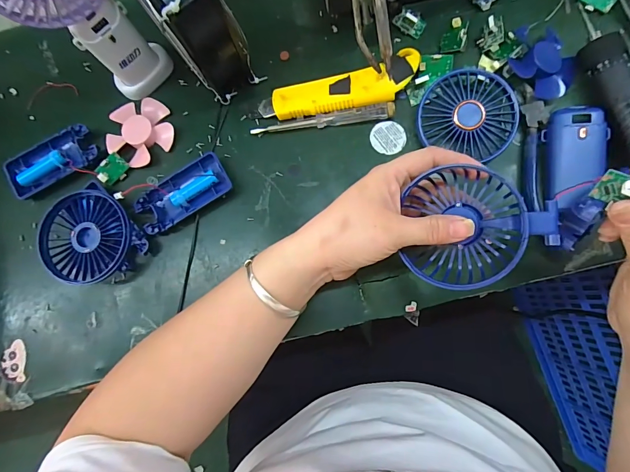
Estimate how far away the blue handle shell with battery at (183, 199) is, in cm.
34.6
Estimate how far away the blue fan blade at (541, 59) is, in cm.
32.6
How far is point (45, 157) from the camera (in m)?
0.360
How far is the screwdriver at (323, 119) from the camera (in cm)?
34.3
